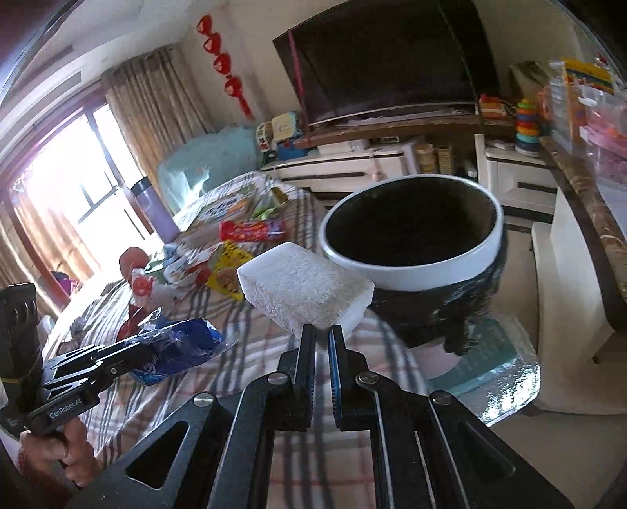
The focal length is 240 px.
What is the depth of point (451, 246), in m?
0.305
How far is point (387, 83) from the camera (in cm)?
95.5
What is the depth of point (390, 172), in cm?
112.3
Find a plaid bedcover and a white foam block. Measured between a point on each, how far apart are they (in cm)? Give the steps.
Plaid bedcover: pixel (321, 467), depth ≈ 11.1 cm
White foam block: pixel (297, 287), depth ≈ 14.2 cm
Gap in the image plane ≈ 11.2 cm
Depth gap = 14.2 - 11.1 = 3.1 cm
Total distance = √(gap in the image plane² + depth gap²) = √(11.2² + 3.1²) = 11.6 cm
